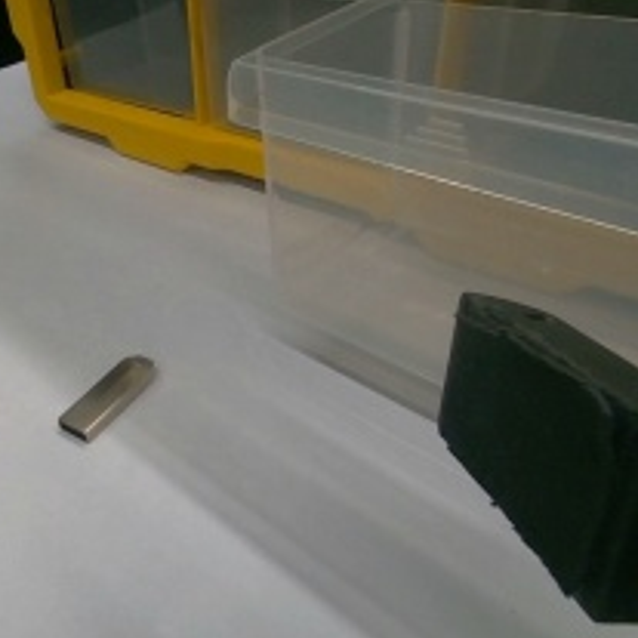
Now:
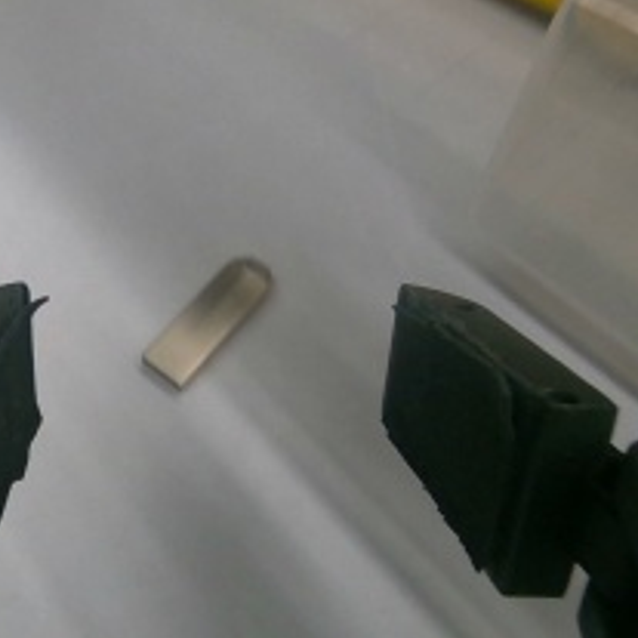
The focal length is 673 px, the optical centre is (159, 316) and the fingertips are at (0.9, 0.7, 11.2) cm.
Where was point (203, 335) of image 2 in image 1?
[105, 403]
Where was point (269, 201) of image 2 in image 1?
[154, 323]
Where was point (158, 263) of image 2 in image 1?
[69, 364]
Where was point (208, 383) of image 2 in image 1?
[109, 437]
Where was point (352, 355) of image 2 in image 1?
[223, 413]
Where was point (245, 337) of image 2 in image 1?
[137, 406]
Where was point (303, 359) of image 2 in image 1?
[180, 414]
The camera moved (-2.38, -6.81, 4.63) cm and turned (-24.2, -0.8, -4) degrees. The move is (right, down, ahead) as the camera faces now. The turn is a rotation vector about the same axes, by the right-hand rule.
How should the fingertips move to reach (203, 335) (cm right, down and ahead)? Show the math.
Same point in image 1: (105, 403)
Lens distortion: small
Corrected for the turn = (105, 403) rotated by (24.2, 0.8, 4) degrees = (117, 109)
Parallax in y = 109 − 335 = -226 px
Pixels from centre = 109 − 316 = -207 px
Depth = (focal length × move down − pixels from centre × move ahead) ÷ parallax = (673 × (-6.81) − (-207) × 4.63) ÷ (-226) = (-4583.13 − (-958.41)) ÷ (-226) = -3624.72 ÷ (-226) = 16.0 cm
Right of the camera = (x − centre x) × depth ÷ focal length = (203 − 159) × 16.0 ÷ 673 = 1.0 cm
Down from the camera = (y − centre y) × depth ÷ focal length = (335 − 316) × 16.0 ÷ 673 = 0.5 cm
From the fingertips = (right, down, depth) − fingertips = (1.0, 0.5, 16.0) − (0.9, 0.7, 11.2) = (0.1, -0.2, 4.8) cm
Between the fingers? no
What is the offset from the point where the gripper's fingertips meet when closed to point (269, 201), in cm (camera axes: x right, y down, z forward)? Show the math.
Same point in image 1: (154, 323)
Lens distortion: small
Corrected for the turn = (154, 323) rotated by (24.2, 0.8, 4) degrees = (174, 22)
Parallax in y = 22 − 201 = -179 px
Pixels from centre = 22 − 316 = -294 px
Depth = (focal length × move down − pixels from centre × move ahead) ÷ parallax = (673 × (-6.81) − (-294) × 4.63) ÷ (-179) = (-4583.13 − (-1361.22)) ÷ (-179) = -3221.91 ÷ (-179) = 18.0 cm
Right of the camera = (x − centre x) × depth ÷ focal length = (269 − 159) × 18.0 ÷ 673 = 2.9 cm
Down from the camera = (y − centre y) × depth ÷ focal length = (201 − 316) × 18.0 ÷ 673 = -3.1 cm
From the fingertips = (right, down, depth) − fingertips = (2.9, -3.1, 18.0) − (0.9, 0.7, 11.2) = (2.0, -3.8, 6.8) cm
Between the fingers? no
